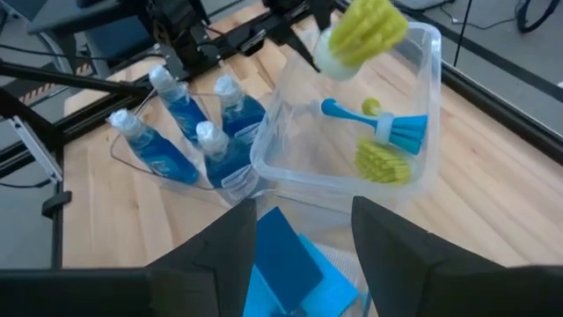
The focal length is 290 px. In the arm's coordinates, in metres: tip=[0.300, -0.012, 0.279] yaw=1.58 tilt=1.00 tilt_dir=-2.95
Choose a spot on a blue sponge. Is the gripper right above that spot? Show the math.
Blue sponge: pixel (284, 262)
Going straight down, the gripper lands at: (351, 312)
Gap right in the picture ≈ -0.065 m
Gap up in the picture ≈ 0.045 m
Picture right, in the arm's axes = (cos(yaw), sin(yaw)) = (cos(1.58), sin(1.58)) = (-0.009, 1.000)
Picture up, in the arm's axes = (-sin(yaw), cos(yaw)) = (-1.000, -0.009)
Move = gap right × picture right + gap up × picture up = -0.065 × (-0.009, 1.000) + 0.045 × (-1.000, -0.009) = (-0.044, -0.065) m
Target = tip + move = (0.300, -0.012) + (-0.044, -0.065) = (0.256, -0.077) m
Length of the move = √((-0.044)² + (-0.065)²) = 0.078 m
Lined up (within 0.02 m)? 0.078 ≥ 0.02, so no
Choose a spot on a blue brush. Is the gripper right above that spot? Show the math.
Blue brush: pixel (405, 136)
Going straight down, the gripper lands at: (351, 312)
Gap right in the picture ≈ 0.078 m
Gap up in the picture ≈ 0.127 m
Picture right, in the arm's axes = (cos(yaw), sin(yaw)) = (cos(1.58), sin(1.58)) = (-0.009, 1.000)
Picture up, in the arm's axes = (-sin(yaw), cos(yaw)) = (-1.000, -0.009)
Move = gap right × picture right + gap up × picture up = 0.078 × (-0.009, 1.000) + 0.127 × (-1.000, -0.009) = (-0.128, 0.077) m
Target = tip + move = (0.300, -0.012) + (-0.128, 0.077) = (0.172, 0.065) m
Length of the move = √((-0.128)² + 0.077²) = 0.149 m
Lined up (within 0.02 m)? 0.149 ≥ 0.02, so no
